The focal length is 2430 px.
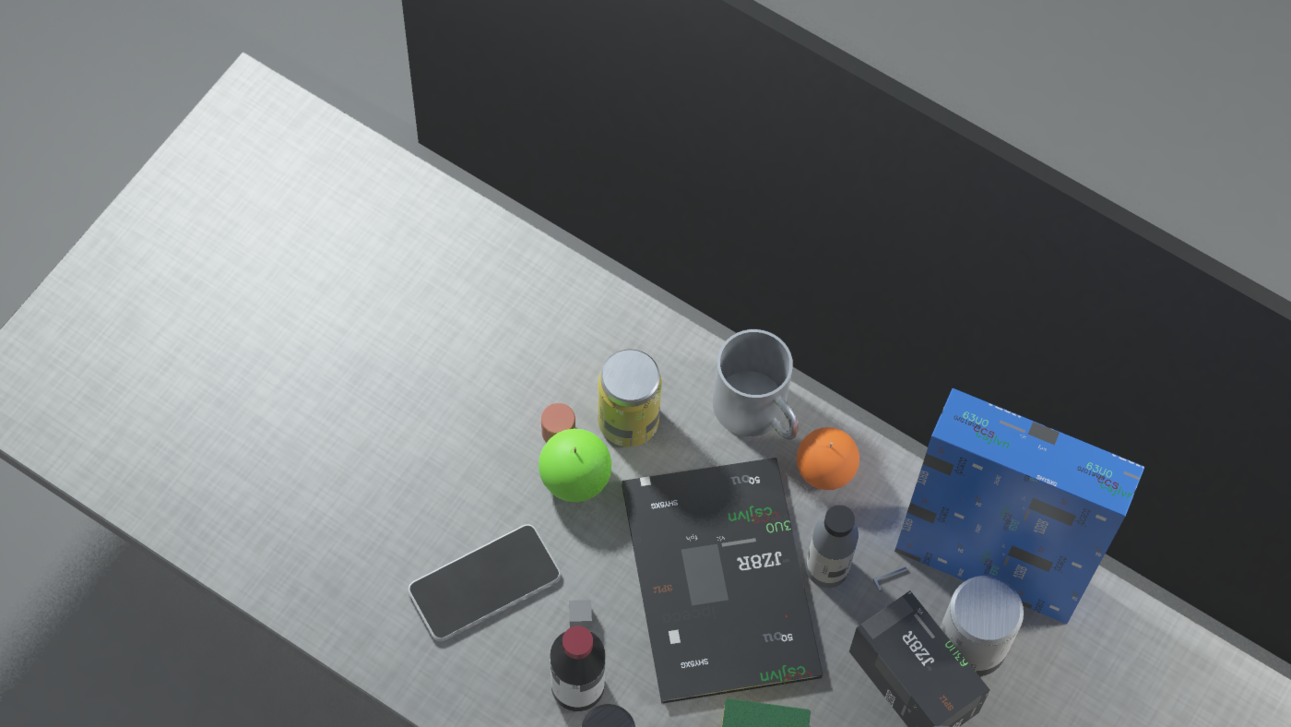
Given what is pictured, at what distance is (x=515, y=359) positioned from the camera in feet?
8.770

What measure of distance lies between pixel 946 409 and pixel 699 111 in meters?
0.759

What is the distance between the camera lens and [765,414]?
8.511 feet

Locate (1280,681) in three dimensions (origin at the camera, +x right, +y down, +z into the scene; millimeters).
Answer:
(662, 331, 2534)

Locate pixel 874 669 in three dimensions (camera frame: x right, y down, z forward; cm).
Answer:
(23.5, 31.3, 249.2)

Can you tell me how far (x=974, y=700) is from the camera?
7.995ft

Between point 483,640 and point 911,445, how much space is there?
979mm

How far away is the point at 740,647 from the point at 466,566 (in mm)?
301

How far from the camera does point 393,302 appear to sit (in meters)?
2.700

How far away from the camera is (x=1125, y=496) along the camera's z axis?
7.513 feet

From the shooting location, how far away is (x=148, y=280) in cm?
270.4

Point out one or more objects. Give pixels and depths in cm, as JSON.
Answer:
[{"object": "mug", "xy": [754, 385], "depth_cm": 266.2}, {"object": "box", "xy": [1015, 505], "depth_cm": 236.2}]

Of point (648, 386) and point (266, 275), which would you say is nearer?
point (648, 386)

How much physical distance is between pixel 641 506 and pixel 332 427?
13.68 inches

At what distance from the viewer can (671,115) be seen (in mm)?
3011

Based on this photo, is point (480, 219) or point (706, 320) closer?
point (480, 219)

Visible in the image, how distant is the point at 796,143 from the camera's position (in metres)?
2.885

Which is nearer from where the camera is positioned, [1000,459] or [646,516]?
[1000,459]
